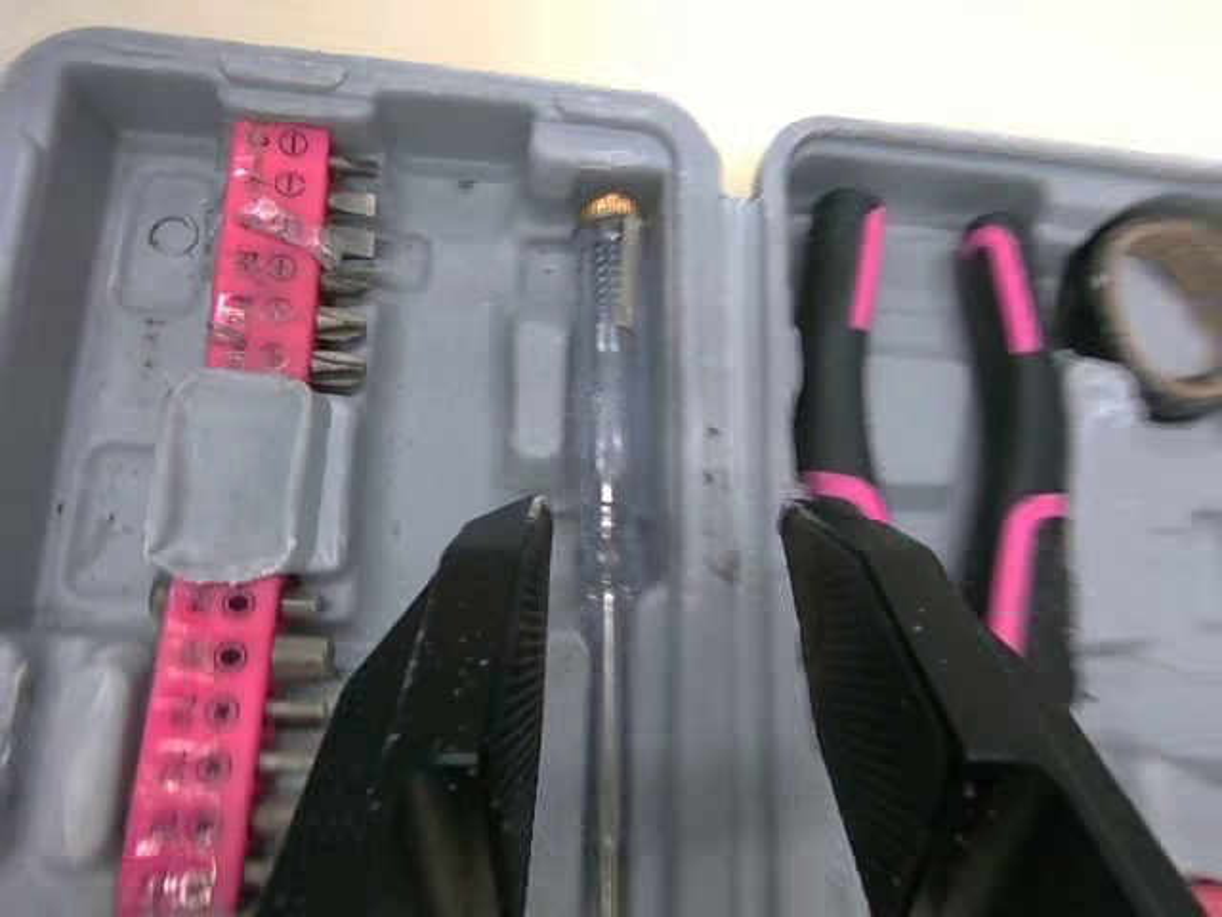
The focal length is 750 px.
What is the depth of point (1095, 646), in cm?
13.5
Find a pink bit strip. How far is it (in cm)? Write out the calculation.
Location: (995, 239)
Edges: (982, 228), (1038, 350)
Apparent span = sqrt((1038 - 982)^2 + (350 - 228)^2) = 134 px
Actual span ≈ 2.6 cm
Distance from the camera = focal length * actual span / apparent span = 750 * 2.6 / 134 = 14.6 cm
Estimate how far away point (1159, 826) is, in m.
0.13
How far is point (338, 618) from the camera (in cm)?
11.8
